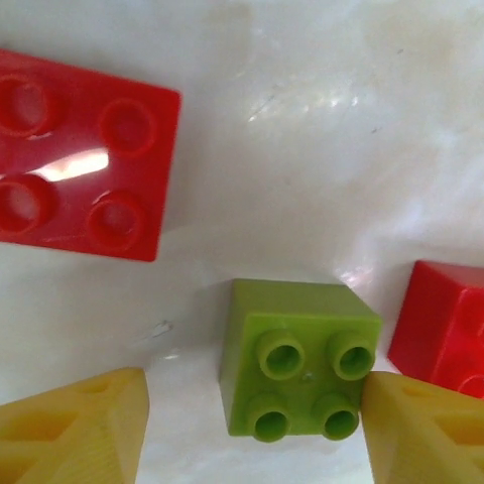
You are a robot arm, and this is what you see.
Looking at the fingertips, which is closer: the larger red lego at (54, 151) or the square lime brick?
The square lime brick.
